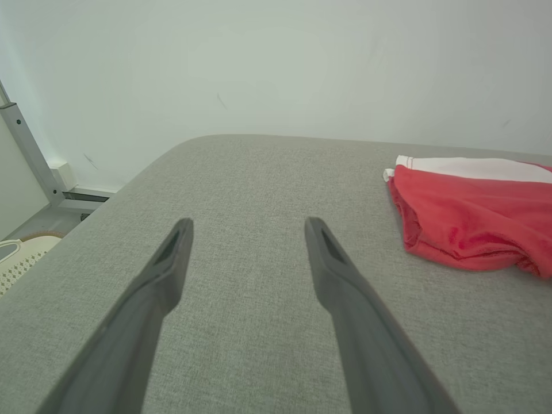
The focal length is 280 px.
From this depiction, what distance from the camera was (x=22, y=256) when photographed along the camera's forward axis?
0.60m

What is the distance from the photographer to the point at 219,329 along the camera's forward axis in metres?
0.20

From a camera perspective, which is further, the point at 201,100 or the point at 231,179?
the point at 201,100

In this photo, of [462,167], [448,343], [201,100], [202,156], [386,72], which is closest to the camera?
[448,343]

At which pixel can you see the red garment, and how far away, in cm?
(498, 241), 22.7 cm

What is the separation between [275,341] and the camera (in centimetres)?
19.6

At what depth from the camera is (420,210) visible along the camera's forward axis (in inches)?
10.44

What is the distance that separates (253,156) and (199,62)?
1.145 ft

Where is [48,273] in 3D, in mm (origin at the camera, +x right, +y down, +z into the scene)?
(-229, 67, 256)

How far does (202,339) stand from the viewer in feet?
0.64

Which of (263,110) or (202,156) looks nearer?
(202,156)

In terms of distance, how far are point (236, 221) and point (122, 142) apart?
66.1 centimetres

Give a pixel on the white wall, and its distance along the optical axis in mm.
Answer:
[280, 64], 601 mm

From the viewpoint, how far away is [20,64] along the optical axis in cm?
71.7

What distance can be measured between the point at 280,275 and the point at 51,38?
872 mm

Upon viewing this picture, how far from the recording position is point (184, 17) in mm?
587

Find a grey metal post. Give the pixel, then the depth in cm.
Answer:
(30,152), 76.6 cm

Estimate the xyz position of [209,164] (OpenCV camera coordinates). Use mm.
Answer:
(-98, -64, 415)

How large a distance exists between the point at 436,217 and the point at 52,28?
927 millimetres

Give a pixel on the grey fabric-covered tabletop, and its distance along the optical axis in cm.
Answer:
(250, 167), 39.3 cm

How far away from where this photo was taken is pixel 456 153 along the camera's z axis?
42.1 cm
